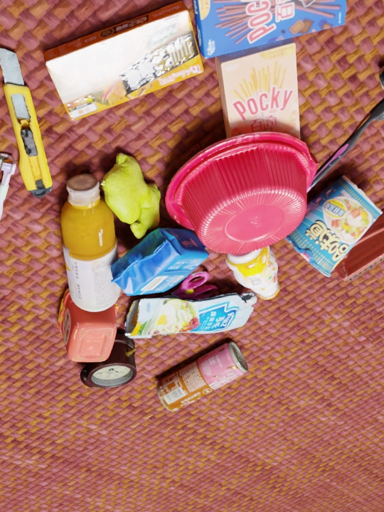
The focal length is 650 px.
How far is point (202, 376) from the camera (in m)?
1.038
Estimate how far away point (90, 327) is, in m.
0.868
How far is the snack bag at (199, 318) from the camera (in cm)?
96.1
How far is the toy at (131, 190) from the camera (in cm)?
78.0
